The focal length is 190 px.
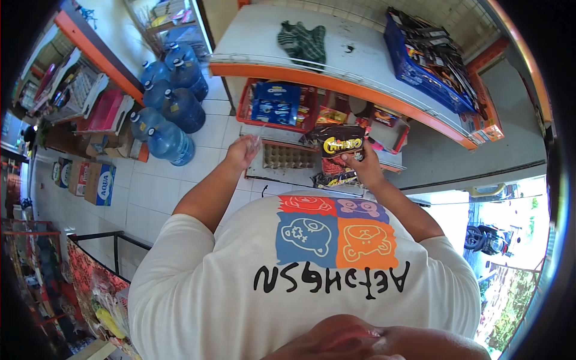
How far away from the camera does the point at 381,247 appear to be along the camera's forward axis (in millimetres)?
190

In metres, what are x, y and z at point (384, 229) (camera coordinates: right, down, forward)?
(0.138, 0.060, 0.210)

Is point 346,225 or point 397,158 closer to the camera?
point 346,225

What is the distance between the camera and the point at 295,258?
18.6 cm

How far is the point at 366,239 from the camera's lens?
0.200 m

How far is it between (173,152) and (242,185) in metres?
0.567

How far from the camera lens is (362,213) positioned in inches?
9.61

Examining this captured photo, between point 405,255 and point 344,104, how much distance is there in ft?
2.771

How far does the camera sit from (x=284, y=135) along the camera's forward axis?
832 millimetres

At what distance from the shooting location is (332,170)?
0.457 m

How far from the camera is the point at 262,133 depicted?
0.831 m

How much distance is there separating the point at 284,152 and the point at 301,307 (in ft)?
3.811

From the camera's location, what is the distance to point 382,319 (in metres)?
0.121

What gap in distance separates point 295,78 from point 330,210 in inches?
10.70

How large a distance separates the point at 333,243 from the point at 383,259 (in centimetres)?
6.6

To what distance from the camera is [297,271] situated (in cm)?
17.6

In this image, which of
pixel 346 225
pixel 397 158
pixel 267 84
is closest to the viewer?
pixel 346 225

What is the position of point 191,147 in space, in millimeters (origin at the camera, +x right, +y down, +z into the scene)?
(-705, -296, 1330)

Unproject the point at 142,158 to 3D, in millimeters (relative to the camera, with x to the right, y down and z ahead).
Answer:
(-1266, -234, 1339)

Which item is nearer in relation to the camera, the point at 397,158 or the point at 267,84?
the point at 267,84

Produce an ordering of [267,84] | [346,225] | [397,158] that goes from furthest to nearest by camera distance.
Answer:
[397,158], [267,84], [346,225]

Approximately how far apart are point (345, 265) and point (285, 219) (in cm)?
9.2
